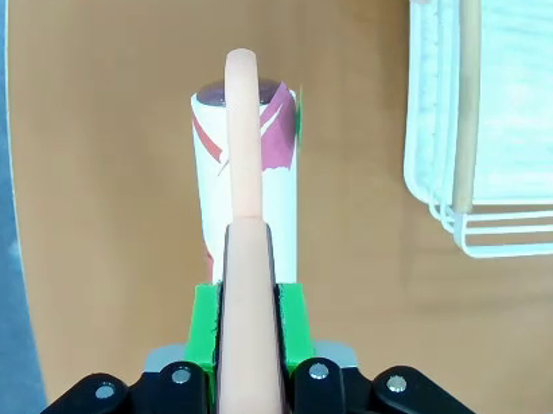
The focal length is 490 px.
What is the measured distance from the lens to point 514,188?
0.446m

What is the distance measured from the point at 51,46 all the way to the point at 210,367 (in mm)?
381

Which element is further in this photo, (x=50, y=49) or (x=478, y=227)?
(x=478, y=227)

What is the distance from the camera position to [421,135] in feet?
1.412

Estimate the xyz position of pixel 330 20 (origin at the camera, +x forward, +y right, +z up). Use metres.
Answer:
(0.405, 0.049, 0.163)

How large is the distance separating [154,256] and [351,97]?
0.757ft

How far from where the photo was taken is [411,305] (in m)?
0.465

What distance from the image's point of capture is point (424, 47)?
41.2 cm

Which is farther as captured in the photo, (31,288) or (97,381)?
(31,288)

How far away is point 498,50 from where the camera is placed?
41.7 cm

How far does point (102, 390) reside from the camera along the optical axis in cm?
10.4

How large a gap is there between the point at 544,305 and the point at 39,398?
1.462m

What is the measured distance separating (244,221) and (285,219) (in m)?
0.036

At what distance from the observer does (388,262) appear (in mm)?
455

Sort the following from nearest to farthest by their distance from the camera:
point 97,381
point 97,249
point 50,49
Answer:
point 97,381, point 50,49, point 97,249

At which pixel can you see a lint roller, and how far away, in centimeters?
[245, 178], 15.9 centimeters

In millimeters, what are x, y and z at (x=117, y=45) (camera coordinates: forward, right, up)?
(399, -140, 143)

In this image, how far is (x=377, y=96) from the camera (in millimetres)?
422
